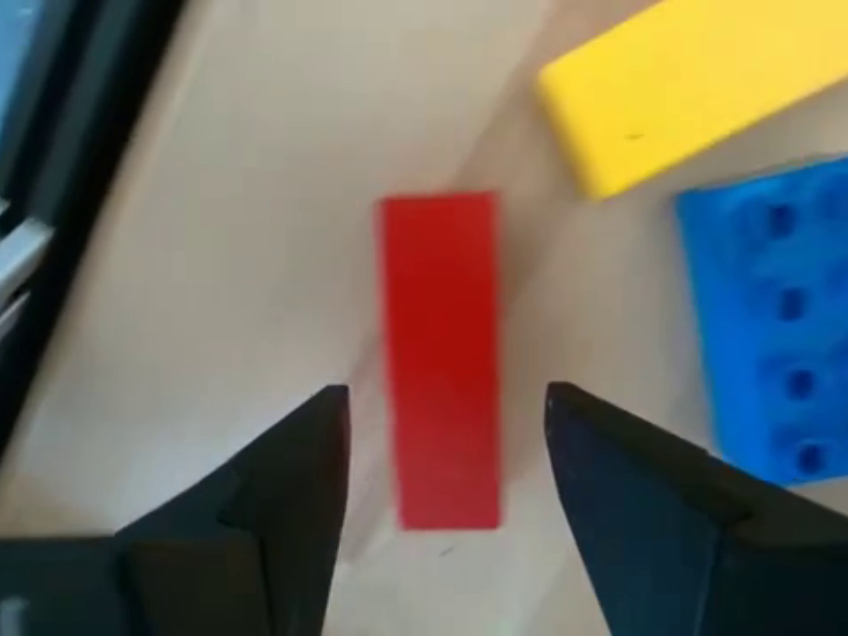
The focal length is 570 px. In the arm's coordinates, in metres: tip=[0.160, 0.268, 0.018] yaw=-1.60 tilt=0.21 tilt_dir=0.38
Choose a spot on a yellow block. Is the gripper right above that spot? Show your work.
Yellow block: pixel (734, 80)
Going straight down, the gripper lands at: (449, 395)
Gap right in the picture ≈ 0.049 m
Gap up in the picture ≈ 0.060 m
Picture right, in the arm's axes = (cos(yaw), sin(yaw)) = (cos(-1.60), sin(-1.60)) = (-0.029, -1.000)
Picture up, in the arm's axes = (-sin(yaw), cos(yaw)) = (1.000, -0.029)
Move = gap right · picture right + gap up · picture up = 0.049 · (-0.029, -1.000) + 0.060 · (1.000, -0.029) = (0.059, -0.051) m
Target = tip + move = (0.160, 0.268) + (0.059, -0.051) = (0.219, 0.217) m
Distance to move = √(0.059² + (-0.051)²) = 0.078 m
Lined up (within 0.02 m)? 0.078 ≥ 0.02, so no
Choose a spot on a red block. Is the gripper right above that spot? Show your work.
Red block: pixel (440, 354)
Going straight down, the gripper lands at: (449, 395)
Gap right in the picture ≈ -0.002 m
Gap up in the picture ≈ 0.009 m
Picture right, in the arm's axes = (cos(yaw), sin(yaw)) = (cos(-1.60), sin(-1.60)) = (-0.029, -1.000)
Picture up, in the arm's axes = (-sin(yaw), cos(yaw)) = (1.000, -0.029)
Move = gap right · picture right + gap up · picture up = -0.002 · (-0.029, -1.000) + 0.009 · (1.000, -0.029) = (0.009, 0.002) m
Target = tip + move = (0.160, 0.268) + (0.009, 0.002) = (0.169, 0.270) m
Distance to move = √(0.009² + 0.002²) = 0.009 m
Lined up (within 0.02 m)? 0.009 < 0.02, so yes
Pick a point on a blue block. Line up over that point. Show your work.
Blue block: pixel (804, 317)
Going straight down, the gripper lands at: (449, 395)
Gap right in the picture ≈ 0.067 m
Gap up in the picture ≈ 0.018 m
Picture right, in the arm's axes = (cos(yaw), sin(yaw)) = (cos(-1.60), sin(-1.60)) = (-0.029, -1.000)
Picture up, in the arm's axes = (-sin(yaw), cos(yaw)) = (1.000, -0.029)
Move = gap right · picture right + gap up · picture up = 0.067 · (-0.029, -1.000) + 0.018 · (1.000, -0.029) = (0.016, -0.068) m
Target = tip + move = (0.160, 0.268) + (0.016, -0.068) = (0.176, 0.200) m
Distance to move = √(0.016² + (-0.068)²) = 0.070 m
Already lined up (within 0.02 m)? 0.070 ≥ 0.02, so no
